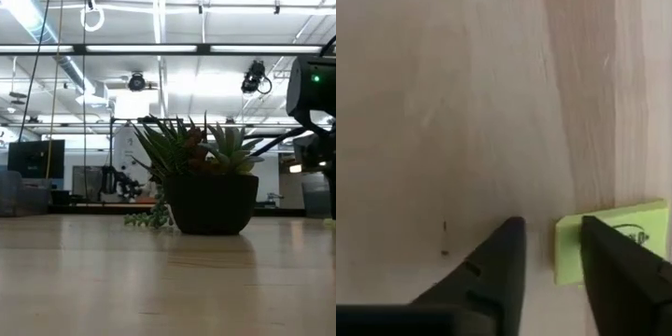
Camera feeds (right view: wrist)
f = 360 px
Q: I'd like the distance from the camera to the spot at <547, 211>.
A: That's 10.6cm.
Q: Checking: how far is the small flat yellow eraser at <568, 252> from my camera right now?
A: Maybe 11.0cm.
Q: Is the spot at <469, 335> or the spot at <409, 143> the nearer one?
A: It looks like the spot at <469, 335> is nearer.
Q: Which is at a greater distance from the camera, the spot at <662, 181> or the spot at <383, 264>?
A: Probably the spot at <662, 181>.
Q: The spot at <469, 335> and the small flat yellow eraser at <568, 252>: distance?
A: Close to 7.6cm.
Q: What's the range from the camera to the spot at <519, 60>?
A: I'd estimate 9.3cm.
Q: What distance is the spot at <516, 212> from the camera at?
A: About 10.2cm from the camera.
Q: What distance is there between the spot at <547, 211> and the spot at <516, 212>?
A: Straight line: 1.0cm.
